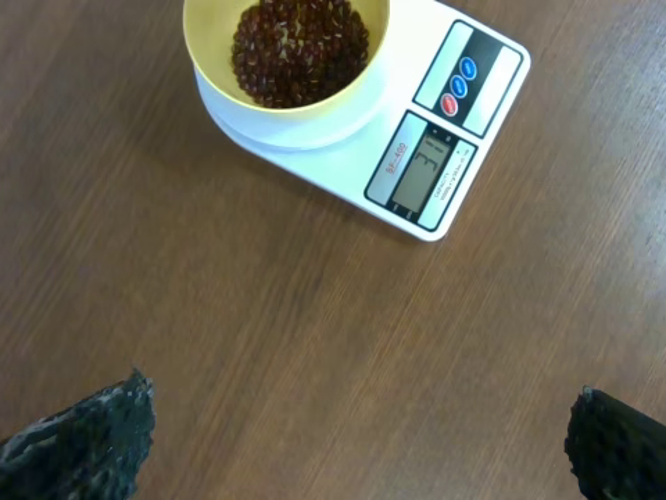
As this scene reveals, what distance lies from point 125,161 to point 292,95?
0.491ft

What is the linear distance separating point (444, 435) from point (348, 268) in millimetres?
133

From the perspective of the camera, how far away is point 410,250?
1.044 ft

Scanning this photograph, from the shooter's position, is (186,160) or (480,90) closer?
(480,90)

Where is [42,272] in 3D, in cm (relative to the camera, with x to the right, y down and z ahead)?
(-22.0, 1.8, 35.9)

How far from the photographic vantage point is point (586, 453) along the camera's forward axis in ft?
0.297

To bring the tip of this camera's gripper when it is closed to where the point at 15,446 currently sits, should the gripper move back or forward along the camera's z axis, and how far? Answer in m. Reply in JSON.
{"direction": "back", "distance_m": 0.026}

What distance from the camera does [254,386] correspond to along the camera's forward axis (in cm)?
32.6

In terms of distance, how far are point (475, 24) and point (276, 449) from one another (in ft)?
1.076

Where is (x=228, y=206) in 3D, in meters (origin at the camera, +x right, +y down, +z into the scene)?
(-0.077, -0.032, 0.342)

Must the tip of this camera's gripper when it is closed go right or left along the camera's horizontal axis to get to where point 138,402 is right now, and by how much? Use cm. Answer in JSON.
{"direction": "left", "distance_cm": 4.6}

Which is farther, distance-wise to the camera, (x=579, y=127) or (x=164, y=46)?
(x=164, y=46)

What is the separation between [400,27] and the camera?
0.308 meters

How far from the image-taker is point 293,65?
0.296 metres

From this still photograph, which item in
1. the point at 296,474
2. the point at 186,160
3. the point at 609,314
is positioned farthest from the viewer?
the point at 186,160

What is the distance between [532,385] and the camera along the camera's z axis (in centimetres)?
29.8

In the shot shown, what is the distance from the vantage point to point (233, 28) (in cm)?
30.0

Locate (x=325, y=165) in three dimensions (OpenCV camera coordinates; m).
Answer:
(-0.005, -0.057, 0.308)

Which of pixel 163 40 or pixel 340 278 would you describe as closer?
pixel 340 278

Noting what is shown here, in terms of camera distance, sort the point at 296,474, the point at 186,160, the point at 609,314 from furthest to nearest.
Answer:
the point at 186,160 → the point at 296,474 → the point at 609,314

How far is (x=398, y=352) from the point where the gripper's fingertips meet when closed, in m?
0.225

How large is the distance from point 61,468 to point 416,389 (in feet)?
0.870

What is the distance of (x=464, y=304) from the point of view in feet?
1.014

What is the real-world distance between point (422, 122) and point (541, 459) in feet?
0.794

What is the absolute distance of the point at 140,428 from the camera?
0.095 metres

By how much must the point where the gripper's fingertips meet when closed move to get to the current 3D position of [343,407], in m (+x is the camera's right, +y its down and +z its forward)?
(0.001, 0.076, 0.220)

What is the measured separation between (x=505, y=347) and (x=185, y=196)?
0.845 ft
